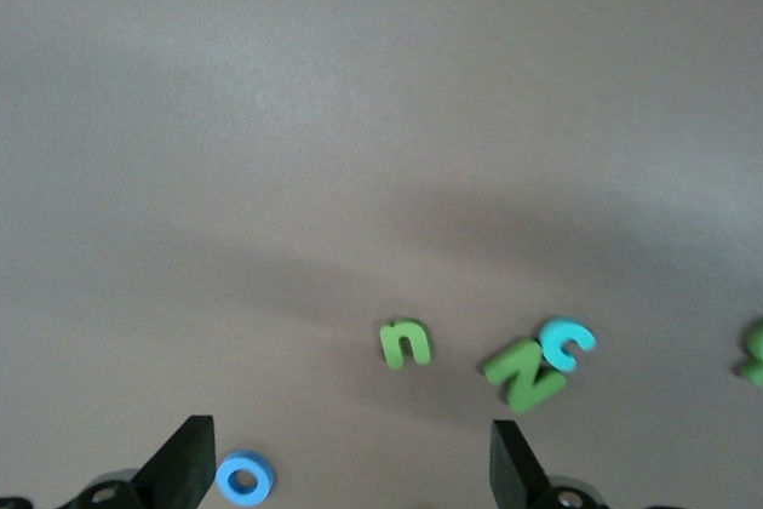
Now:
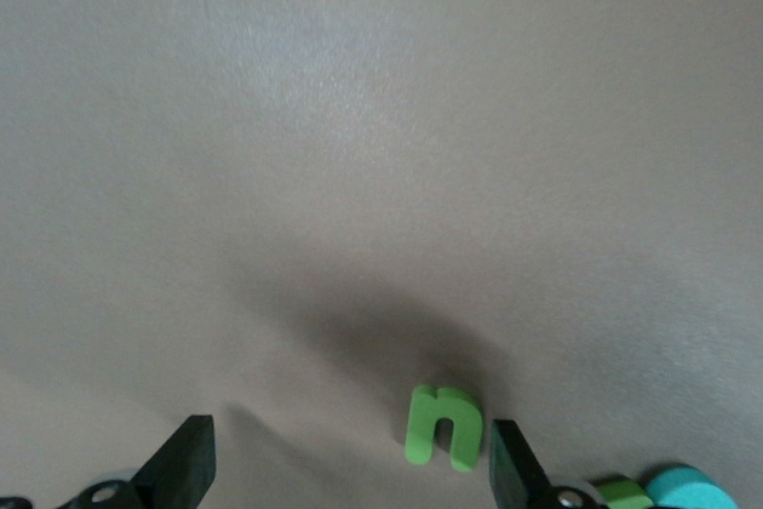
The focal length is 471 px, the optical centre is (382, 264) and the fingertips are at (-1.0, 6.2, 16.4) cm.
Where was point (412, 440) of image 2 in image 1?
[388, 355]
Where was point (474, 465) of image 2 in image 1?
[430, 361]
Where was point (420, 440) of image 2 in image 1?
[393, 354]
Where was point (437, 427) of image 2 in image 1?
[400, 343]
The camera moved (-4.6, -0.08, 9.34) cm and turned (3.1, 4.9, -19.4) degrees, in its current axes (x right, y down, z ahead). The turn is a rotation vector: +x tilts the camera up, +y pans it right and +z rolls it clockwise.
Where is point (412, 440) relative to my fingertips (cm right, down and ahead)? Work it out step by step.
In image 1: (388, 355)
Lens distortion: small
Without the rotation = (388, 355) rotated by (-3.1, -4.9, 19.4) degrees = (313, 372)
Parallax in x = 313 - 412 = -99 px
Pixels from centre = 313 - 382 = -69 px
Depth = (focal length * move right - pixels from centre * move ahead) / parallax = (471 * (-4.6) - (-69) * 9.34) / (-99) = (-2166.6 - (-644.46)) / (-99) = -1522.14 / (-99) = 15.4 cm
Right of the camera = (x - centre x) * depth / focal length = (412 - 382) * 15.4 / 471 = 1.0 cm
Down from the camera = (y - centre y) * depth / focal length = (440 - 264) * 15.4 / 471 = 5.8 cm
From the fingertips = (right, down, depth) - fingertips = (1.0, 5.8, 15.4) - (-1.0, 6.2, 16.4) = (2.0, -0.4, -1.0) cm
Between the fingers? maybe
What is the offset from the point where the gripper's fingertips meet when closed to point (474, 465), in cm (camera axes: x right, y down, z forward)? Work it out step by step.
In image 1: (430, 361)
Lens distortion: small
Without the rotation = (430, 361) rotated by (-3.1, -4.9, 19.4) degrees = (351, 391)
Parallax in x = 351 - 474 = -123 px
Pixels from centre = 351 - 382 = -31 px
Depth = (focal length * move right - pixels from centre * move ahead) / parallax = (471 * (-4.6) - (-31) * 9.34) / (-123) = (-2166.6 - (-289.54)) / (-123) = -1877.06 / (-123) = 15.3 cm
Right of the camera = (x - centre x) * depth / focal length = (474 - 382) * 15.3 / 471 = 3.0 cm
Down from the camera = (y - centre y) * depth / focal length = (465 - 264) * 15.3 / 471 = 6.5 cm
From the fingertips = (right, down, depth) - fingertips = (3.0, 6.5, 15.3) - (-1.0, 6.2, 16.4) = (4.0, 0.3, -1.1) cm
Between the fingers? maybe
